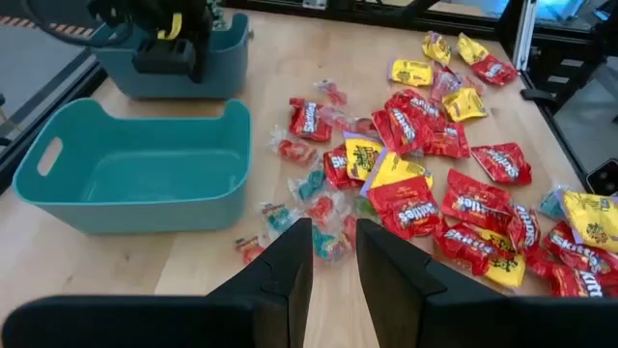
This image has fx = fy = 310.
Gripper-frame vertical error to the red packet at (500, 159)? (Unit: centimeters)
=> Down by 6.8 cm
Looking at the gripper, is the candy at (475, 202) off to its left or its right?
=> Right
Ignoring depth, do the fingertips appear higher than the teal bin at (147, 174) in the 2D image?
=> No
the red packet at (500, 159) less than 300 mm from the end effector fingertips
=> No
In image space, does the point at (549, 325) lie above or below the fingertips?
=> Below
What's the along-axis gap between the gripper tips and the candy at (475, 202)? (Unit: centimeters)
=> 24.9 cm
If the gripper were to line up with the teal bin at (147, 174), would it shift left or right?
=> Left
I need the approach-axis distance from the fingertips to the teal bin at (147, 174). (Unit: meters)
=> 0.261 m
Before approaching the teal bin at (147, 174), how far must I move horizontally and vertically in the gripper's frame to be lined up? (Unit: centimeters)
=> Left by 21.1 cm, then down by 7.1 cm
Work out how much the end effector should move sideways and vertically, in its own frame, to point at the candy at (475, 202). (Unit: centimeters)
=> Right by 18.8 cm, then down by 10.2 cm
